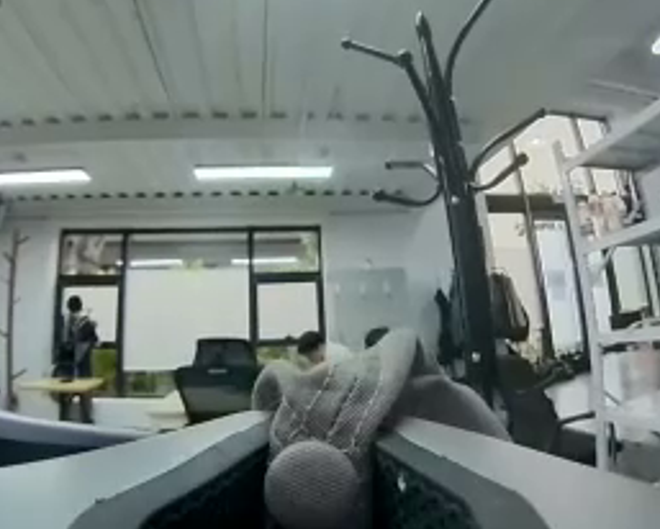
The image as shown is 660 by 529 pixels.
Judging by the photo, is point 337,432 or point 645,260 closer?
point 337,432

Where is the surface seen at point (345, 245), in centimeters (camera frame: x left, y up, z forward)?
(-18.1, 22.2, 449.5)

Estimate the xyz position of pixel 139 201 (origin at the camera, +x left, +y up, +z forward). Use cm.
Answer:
(222.4, 71.1, 420.0)

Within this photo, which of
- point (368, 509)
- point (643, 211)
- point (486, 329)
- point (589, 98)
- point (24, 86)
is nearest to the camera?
point (368, 509)

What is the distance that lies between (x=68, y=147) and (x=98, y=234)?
5.619ft

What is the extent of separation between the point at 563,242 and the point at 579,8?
11.647 feet

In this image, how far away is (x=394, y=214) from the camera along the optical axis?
183.39 inches

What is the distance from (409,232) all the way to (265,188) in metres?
1.79

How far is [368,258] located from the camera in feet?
14.78

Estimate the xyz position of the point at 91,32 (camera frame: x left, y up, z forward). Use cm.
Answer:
(136.0, 130.2, 174.9)

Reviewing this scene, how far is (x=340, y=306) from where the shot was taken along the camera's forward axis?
4356 mm

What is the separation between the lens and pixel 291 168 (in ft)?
9.96

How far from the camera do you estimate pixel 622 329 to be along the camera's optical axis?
56.67 inches

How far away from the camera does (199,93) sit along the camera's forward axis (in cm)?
246.4

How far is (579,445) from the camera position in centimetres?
159.4

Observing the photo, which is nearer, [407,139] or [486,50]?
[486,50]

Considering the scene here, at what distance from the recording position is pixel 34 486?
59mm

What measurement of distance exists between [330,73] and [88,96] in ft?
5.67

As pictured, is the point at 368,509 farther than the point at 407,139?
No

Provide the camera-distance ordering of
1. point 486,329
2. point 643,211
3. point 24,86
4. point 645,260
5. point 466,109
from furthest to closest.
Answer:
point 645,260
point 466,109
point 24,86
point 643,211
point 486,329

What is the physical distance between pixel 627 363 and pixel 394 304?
2798mm

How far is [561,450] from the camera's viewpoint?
1.58m

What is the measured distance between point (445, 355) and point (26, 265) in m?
5.07
